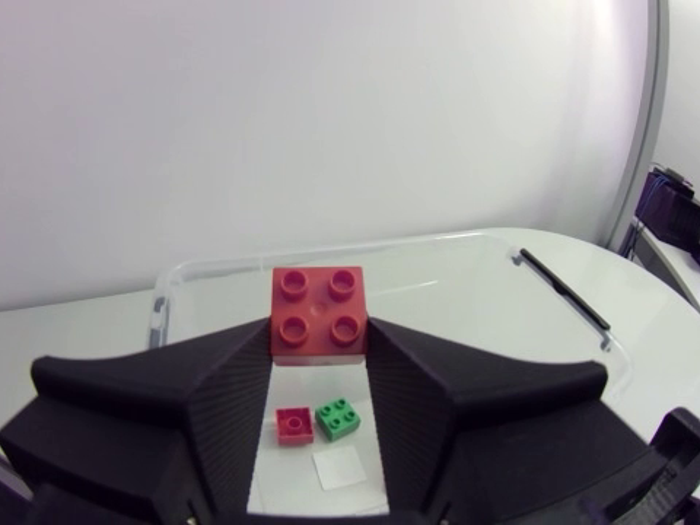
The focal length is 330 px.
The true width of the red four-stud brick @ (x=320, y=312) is 31 millimetres.
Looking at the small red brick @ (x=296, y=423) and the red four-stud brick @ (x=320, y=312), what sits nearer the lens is the red four-stud brick.
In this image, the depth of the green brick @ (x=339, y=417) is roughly 271 millimetres.
